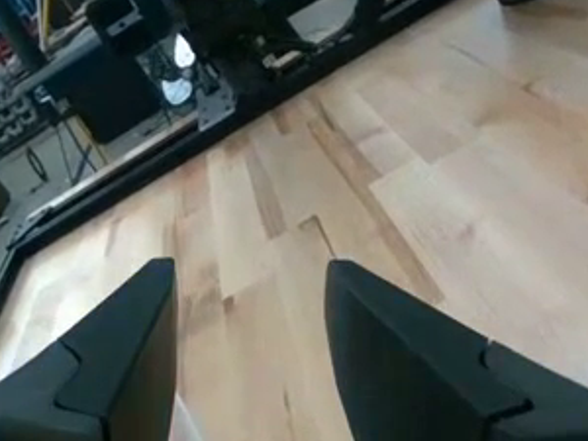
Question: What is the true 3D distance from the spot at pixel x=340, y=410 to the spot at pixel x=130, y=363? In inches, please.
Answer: approximately 8.5 inches

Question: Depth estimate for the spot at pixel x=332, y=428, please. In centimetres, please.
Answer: approximately 26.6 centimetres

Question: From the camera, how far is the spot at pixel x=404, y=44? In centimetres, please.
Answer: approximately 67.0 centimetres

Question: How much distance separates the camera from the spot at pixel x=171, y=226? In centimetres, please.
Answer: approximately 59.9 centimetres

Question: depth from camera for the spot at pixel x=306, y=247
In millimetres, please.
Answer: approximately 371 millimetres

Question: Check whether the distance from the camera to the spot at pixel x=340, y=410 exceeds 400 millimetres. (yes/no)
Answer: no

